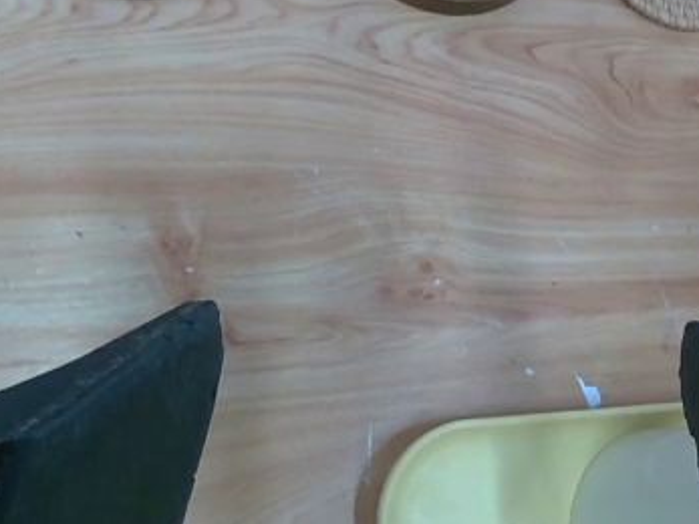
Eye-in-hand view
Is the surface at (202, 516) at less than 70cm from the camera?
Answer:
Yep.
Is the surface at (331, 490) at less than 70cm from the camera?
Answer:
Yep.
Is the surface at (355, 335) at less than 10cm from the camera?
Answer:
Nope.
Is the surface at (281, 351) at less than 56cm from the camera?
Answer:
Yep.
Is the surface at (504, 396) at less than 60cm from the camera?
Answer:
Yep.
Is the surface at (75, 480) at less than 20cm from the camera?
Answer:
Yep.
